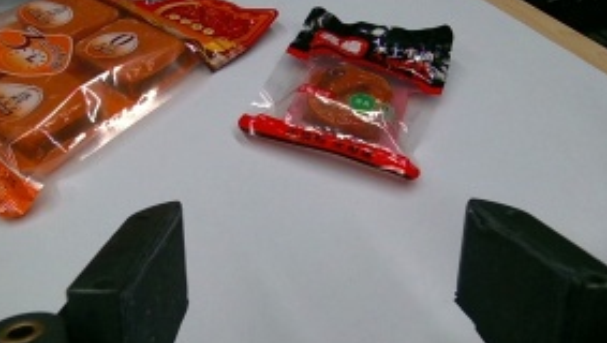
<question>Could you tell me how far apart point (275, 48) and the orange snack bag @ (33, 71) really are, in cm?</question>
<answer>17.3 centimetres</answer>
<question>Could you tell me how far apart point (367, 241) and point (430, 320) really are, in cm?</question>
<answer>5.2 centimetres</answer>
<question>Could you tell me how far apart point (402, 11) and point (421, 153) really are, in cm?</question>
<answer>18.2 centimetres</answer>
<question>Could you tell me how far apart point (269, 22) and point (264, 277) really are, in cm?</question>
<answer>22.8 centimetres</answer>
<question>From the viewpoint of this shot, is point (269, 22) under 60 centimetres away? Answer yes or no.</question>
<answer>Yes</answer>
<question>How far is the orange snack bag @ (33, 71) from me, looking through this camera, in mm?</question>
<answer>293 millimetres</answer>
